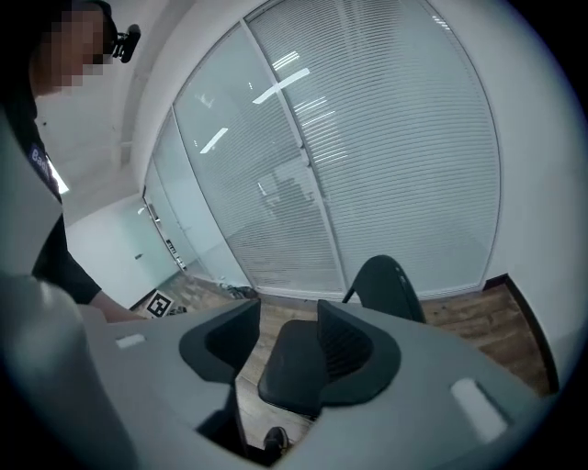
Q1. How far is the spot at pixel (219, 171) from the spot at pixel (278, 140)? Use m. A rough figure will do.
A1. About 0.60 m, straight-line.

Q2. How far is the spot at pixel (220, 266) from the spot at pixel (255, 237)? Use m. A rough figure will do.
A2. About 0.94 m, straight-line.

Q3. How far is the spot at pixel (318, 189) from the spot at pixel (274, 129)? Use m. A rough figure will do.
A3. About 0.45 m, straight-line.

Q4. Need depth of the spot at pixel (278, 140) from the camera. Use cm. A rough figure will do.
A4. Close to 73 cm.

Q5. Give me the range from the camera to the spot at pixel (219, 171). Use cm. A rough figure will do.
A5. Its depth is about 102 cm.

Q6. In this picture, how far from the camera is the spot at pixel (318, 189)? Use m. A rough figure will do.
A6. Maybe 0.76 m.

